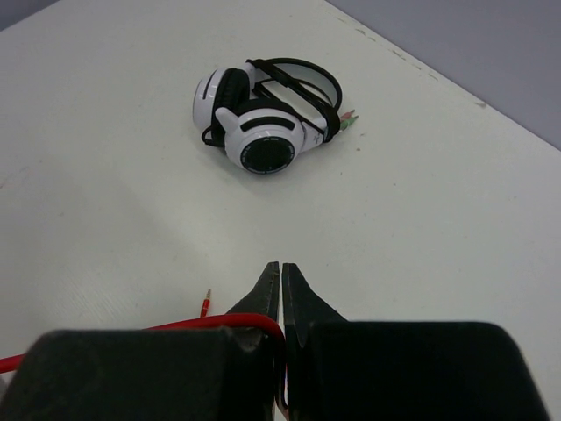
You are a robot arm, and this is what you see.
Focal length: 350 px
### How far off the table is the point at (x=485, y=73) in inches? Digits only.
1.4

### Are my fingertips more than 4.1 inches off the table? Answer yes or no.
Yes.

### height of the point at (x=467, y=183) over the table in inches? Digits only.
0.0

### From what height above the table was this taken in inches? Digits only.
16.0

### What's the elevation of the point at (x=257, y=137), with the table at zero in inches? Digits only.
3.3

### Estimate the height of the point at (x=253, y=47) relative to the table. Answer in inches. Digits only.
0.0

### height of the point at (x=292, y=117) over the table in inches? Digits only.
3.3

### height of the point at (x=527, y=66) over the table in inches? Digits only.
2.9

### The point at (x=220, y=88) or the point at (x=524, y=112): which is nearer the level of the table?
point at (x=524, y=112)

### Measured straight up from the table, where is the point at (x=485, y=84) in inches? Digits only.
0.9

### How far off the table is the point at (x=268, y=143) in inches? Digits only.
2.9

